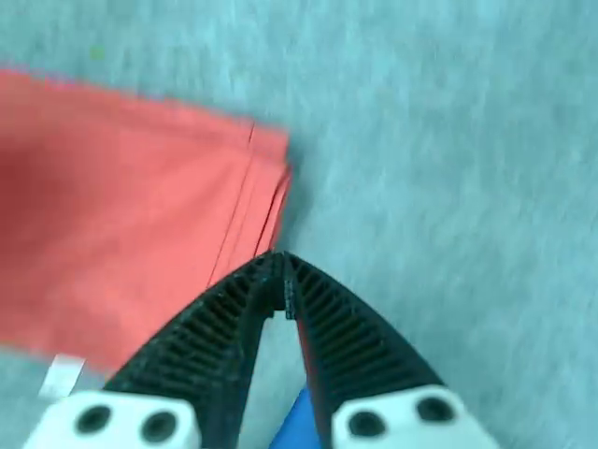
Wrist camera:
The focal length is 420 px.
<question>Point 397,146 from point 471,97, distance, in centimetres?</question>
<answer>4.8 centimetres</answer>
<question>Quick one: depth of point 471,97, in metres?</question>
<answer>0.234 metres</answer>
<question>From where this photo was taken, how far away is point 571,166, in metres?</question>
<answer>0.246 metres</answer>
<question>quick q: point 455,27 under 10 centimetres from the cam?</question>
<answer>no</answer>
